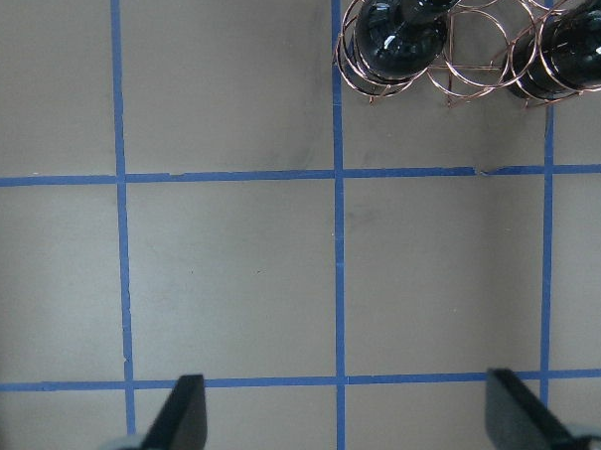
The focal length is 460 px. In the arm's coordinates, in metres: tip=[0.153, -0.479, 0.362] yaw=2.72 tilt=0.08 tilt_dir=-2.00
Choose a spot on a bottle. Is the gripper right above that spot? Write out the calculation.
Bottle: pixel (582, 40)
Spot straight below the gripper: (320, 258)
Error right in the picture ~ 0.206 m
Error up in the picture ~ 0.187 m
Picture right, in the arm's axes = (cos(yaw), sin(yaw)) = (cos(2.72), sin(2.72)) = (-0.912, 0.409)
Picture up, in the arm's axes = (-sin(yaw), cos(yaw)) = (-0.409, -0.912)
Move = error right * picture right + error up * picture up = 0.206 * (-0.912, 0.409) + 0.187 * (-0.409, -0.912) = (-0.264, -0.086) m
Goal = tip + move = (0.153, -0.479) + (-0.264, -0.086) = (-0.111, -0.565) m
Length of the move = sqrt((-0.264)**2 + (-0.086)**2) = 0.278 m
Lined up (within 0.02 m)? 0.278 >= 0.02, so no
